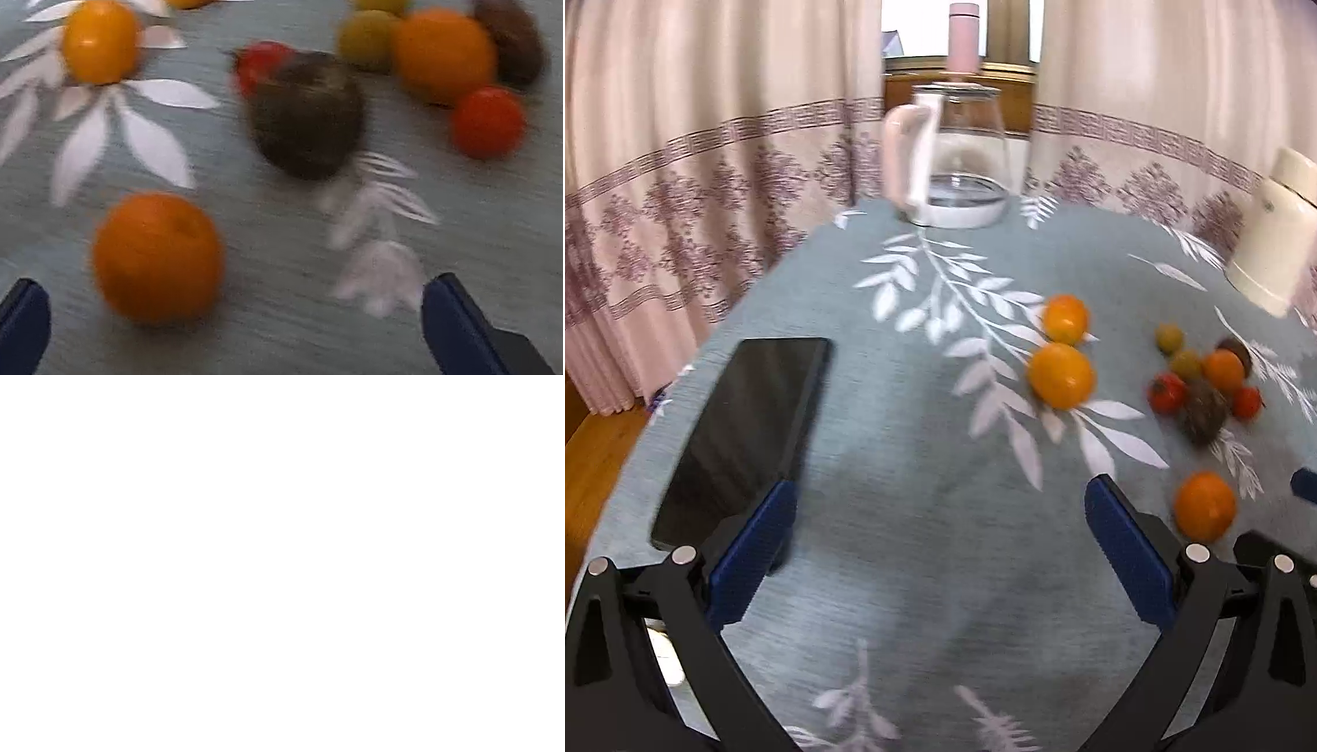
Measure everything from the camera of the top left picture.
nearest pick (the lone round orange at 157,256, the dark oval fruit at 510,39):
lone round orange
distance camera to the red tomato at 263,62 (inches):
8
